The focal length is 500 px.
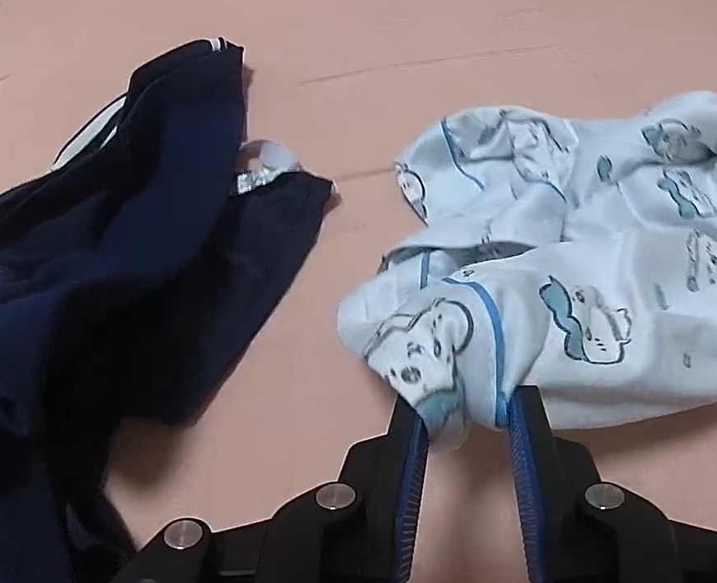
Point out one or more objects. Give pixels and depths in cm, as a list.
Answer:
- pink bed [474, 20]: 39.5 cm
- dark navy garment [89, 265]: 19.7 cm

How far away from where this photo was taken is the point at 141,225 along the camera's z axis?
246 mm

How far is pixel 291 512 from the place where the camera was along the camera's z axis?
0.263 ft

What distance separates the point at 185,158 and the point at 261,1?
0.282 m

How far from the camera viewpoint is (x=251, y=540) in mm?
80

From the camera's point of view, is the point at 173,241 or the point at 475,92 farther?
the point at 475,92

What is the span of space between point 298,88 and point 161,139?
4.77 inches

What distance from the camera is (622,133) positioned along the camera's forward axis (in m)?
0.235

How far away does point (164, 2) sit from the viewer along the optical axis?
0.502 metres

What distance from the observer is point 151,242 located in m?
0.233

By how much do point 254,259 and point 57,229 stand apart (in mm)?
112

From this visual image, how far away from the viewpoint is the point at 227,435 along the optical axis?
23.0 cm

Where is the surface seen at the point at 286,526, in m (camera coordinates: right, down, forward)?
(-0.013, 0.038, 0.076)

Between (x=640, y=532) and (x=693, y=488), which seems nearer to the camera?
(x=640, y=532)

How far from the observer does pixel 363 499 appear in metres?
0.084

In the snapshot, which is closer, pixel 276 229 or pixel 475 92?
pixel 276 229

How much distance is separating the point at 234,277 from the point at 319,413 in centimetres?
8.7

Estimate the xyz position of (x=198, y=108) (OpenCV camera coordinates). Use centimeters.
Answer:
(-11.3, -12.0, 31.5)
